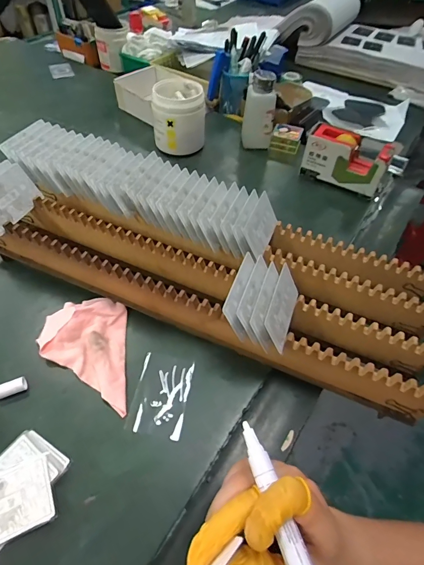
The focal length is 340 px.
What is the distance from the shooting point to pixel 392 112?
787mm

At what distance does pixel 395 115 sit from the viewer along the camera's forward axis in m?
0.78

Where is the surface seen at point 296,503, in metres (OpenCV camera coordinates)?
(0.050, 0.131, 0.202)

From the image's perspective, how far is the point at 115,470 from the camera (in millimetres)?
324

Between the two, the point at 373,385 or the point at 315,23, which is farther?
the point at 315,23

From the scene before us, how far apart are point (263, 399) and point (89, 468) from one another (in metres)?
0.19

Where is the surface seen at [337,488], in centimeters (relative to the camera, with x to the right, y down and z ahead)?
(35.8, 58.6, 96.8)

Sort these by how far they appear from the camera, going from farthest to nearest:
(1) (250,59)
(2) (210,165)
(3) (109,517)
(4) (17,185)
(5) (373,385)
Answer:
(1) (250,59) > (2) (210,165) > (4) (17,185) > (5) (373,385) > (3) (109,517)

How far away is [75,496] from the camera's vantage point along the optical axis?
306 millimetres

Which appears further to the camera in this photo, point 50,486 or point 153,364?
point 153,364

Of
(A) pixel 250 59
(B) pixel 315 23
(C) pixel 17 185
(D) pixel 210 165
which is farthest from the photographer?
(B) pixel 315 23

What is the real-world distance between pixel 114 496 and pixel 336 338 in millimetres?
284

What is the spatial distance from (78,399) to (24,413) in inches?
2.13

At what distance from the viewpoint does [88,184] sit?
436mm

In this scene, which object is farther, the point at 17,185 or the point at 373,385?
the point at 17,185

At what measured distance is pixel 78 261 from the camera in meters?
0.40

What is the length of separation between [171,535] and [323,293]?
0.31m

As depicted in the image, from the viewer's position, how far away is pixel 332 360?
0.35 m

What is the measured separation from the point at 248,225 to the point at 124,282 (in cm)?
16.1

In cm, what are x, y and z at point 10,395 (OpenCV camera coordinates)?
(-21.2, 11.9, 35.7)

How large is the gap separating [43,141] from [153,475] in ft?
1.45

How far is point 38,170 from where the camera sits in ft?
1.47

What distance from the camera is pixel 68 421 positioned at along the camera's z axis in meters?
0.35
